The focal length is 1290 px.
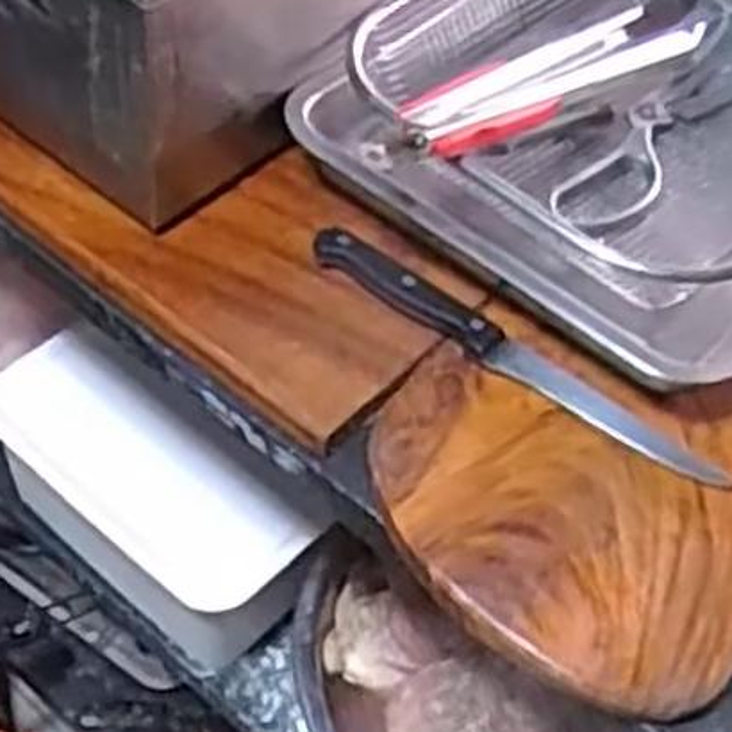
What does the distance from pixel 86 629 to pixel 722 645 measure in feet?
2.911

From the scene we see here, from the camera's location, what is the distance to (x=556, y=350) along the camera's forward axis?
68.1cm

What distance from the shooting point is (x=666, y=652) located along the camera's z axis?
570 mm

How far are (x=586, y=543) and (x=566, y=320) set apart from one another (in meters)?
0.131

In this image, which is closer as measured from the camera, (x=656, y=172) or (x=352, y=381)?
(x=352, y=381)

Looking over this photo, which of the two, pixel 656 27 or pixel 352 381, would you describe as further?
pixel 656 27

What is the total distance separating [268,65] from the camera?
0.694 meters

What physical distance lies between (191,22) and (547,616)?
327mm

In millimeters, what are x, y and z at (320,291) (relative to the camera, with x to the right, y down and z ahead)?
(-25, -40, 698)

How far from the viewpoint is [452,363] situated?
66.9cm

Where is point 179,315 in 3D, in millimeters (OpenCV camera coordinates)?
(-99, -27, 683)

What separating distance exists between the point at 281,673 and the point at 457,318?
1.312ft

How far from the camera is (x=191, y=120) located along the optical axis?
0.692m

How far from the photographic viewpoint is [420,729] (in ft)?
2.951

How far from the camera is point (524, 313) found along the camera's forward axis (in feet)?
2.281

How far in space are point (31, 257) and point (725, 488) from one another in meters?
0.396

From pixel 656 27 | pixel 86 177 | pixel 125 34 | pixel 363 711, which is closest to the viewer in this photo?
pixel 125 34

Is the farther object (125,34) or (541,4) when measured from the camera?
(541,4)

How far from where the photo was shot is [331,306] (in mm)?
691

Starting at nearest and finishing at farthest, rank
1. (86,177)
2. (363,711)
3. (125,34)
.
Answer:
1. (125,34)
2. (86,177)
3. (363,711)

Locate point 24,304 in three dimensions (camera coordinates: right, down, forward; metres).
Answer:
(-0.305, -0.055, 1.154)

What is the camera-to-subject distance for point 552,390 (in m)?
0.659

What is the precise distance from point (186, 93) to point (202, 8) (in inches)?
2.31
